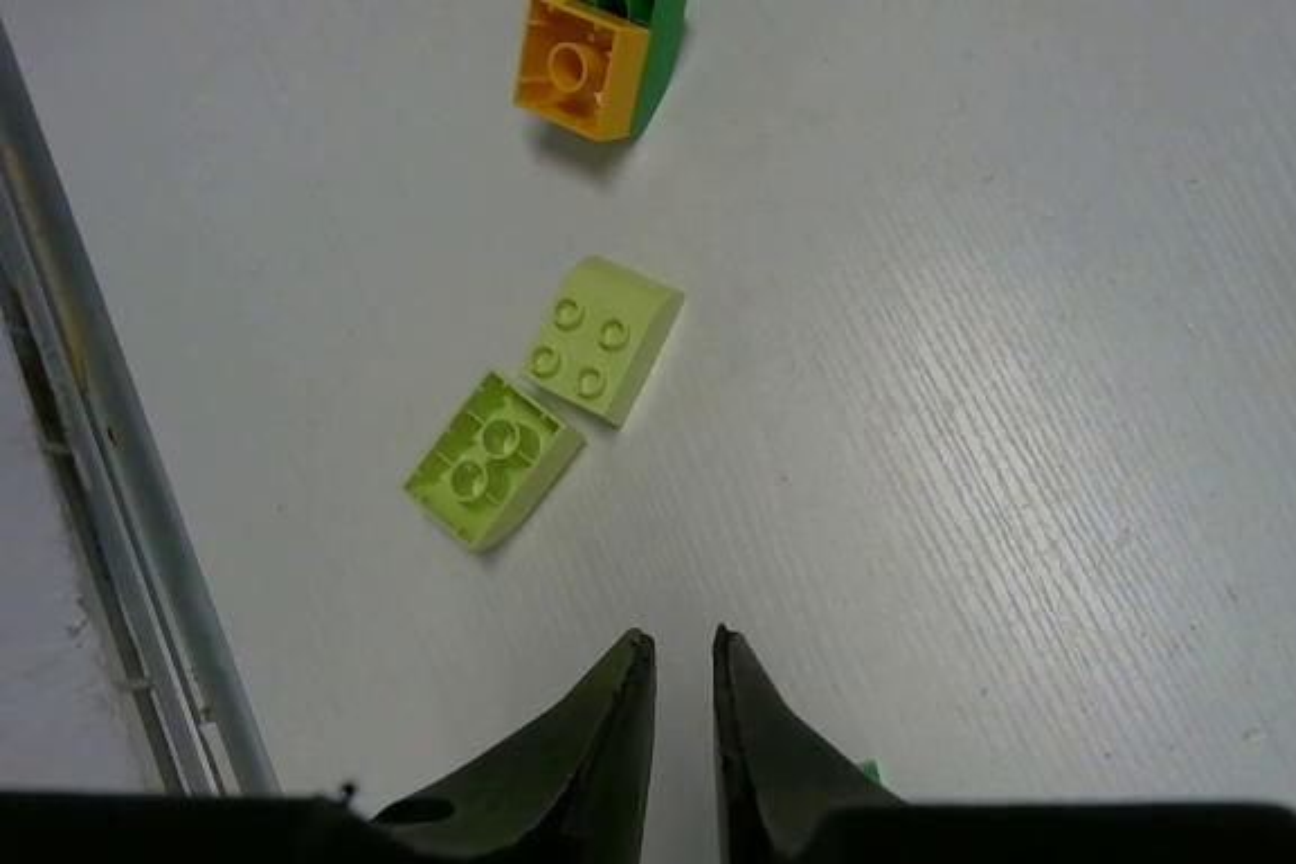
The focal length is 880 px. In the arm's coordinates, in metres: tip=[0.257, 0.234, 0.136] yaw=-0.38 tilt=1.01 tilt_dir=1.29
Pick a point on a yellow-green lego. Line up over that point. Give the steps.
Yellow-green lego: pixel (507, 448)
Spot straight below the gripper: (761, 651)
Offset right in the picture ≈ -0.080 m
Offset up in the picture ≈ 0.063 m
Picture right, in the arm's axes = (cos(yaw), sin(yaw)) = (cos(-0.38), sin(-0.38)) = (0.929, -0.371)
Picture up, in the arm's axes = (-sin(yaw), cos(yaw)) = (0.371, 0.929)
Move = offset right × picture right + offset up × picture up = -0.080 × (0.929, -0.371) + 0.063 × (0.371, 0.929) = (-0.051, 0.088) m
Target = tip + move = (0.257, 0.234) + (-0.051, 0.088) = (0.206, 0.322) m
Length of the move = √((-0.051)² + 0.088²) = 0.102 m
Lined up before the move (within 0.02 m)? 0.102 ≥ 0.02, so no
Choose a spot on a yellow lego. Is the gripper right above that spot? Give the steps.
Yellow lego: pixel (581, 57)
Spot straight below the gripper: (761, 651)
Offset right in the picture ≈ -0.049 m
Offset up in the picture ≈ 0.172 m
Picture right, in the arm's axes = (cos(yaw), sin(yaw)) = (cos(-0.38), sin(-0.38)) = (0.929, -0.371)
Picture up, in the arm's axes = (-sin(yaw), cos(yaw)) = (0.371, 0.929)
Move = offset right × picture right + offset up × picture up = -0.049 × (0.929, -0.371) + 0.172 × (0.371, 0.929) = (0.018, 0.178) m
Target = tip + move = (0.257, 0.234) + (0.018, 0.178) = (0.275, 0.412) m
Length of the move = √(0.018² + 0.178²) = 0.179 m
Lined up (within 0.02 m)? 0.179 ≥ 0.02, so no
